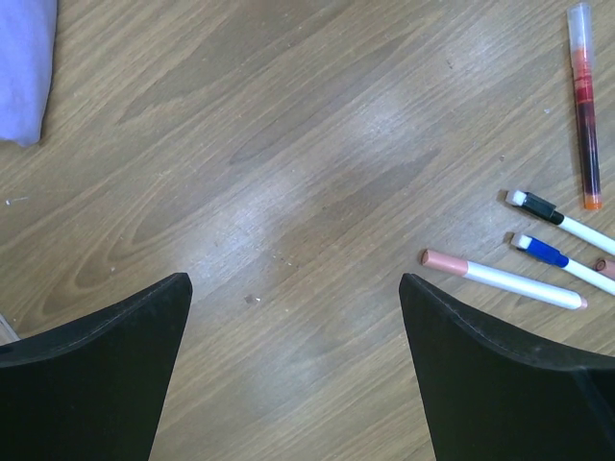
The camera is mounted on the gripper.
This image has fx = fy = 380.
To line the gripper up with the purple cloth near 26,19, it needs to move 0.182 m left.
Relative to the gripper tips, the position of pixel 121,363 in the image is lower.
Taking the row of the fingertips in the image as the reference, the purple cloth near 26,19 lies above it.
